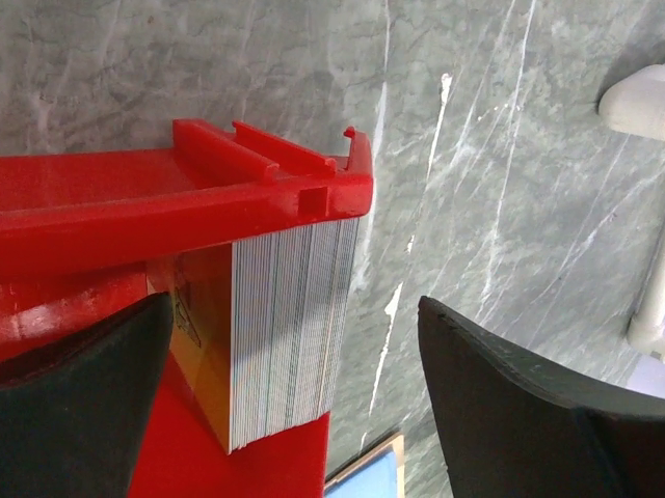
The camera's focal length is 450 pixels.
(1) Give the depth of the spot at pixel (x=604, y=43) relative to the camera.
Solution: 28.4 cm.
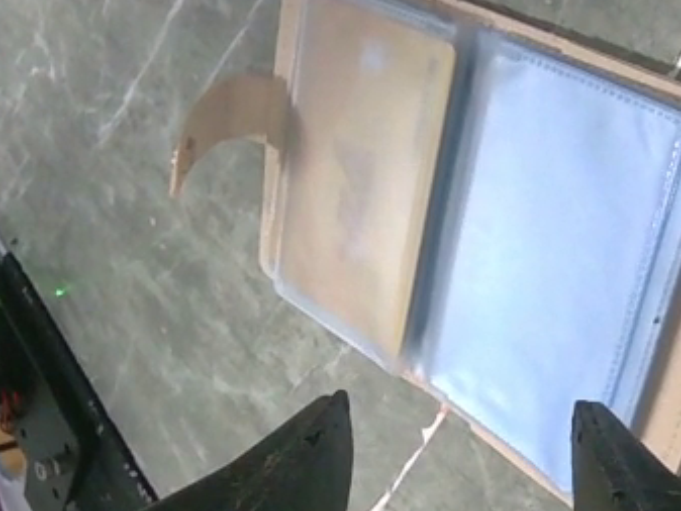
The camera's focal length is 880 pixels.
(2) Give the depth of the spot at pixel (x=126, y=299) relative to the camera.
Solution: 39.4 cm.
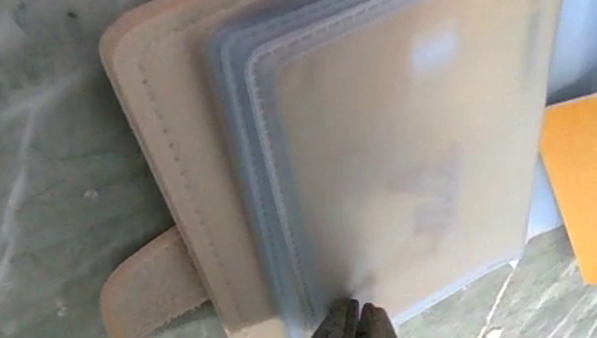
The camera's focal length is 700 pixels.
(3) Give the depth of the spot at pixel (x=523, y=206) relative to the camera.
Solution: 15.5 cm.
